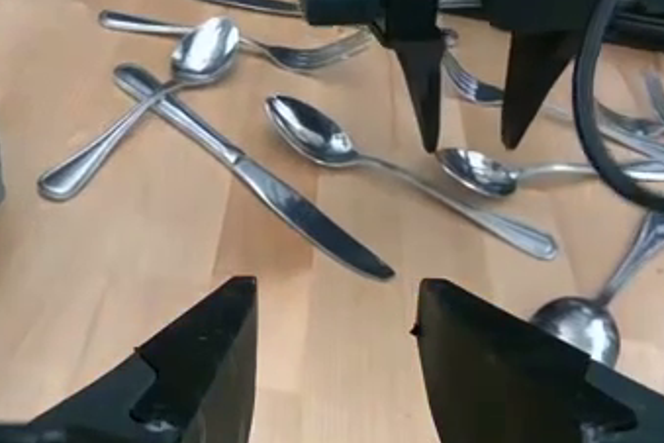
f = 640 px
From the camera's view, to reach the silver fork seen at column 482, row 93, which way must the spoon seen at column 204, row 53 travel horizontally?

right

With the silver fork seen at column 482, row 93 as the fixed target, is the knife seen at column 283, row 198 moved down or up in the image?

up

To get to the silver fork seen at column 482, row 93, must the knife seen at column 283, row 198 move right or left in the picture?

right

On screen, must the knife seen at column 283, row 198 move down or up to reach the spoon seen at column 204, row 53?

up

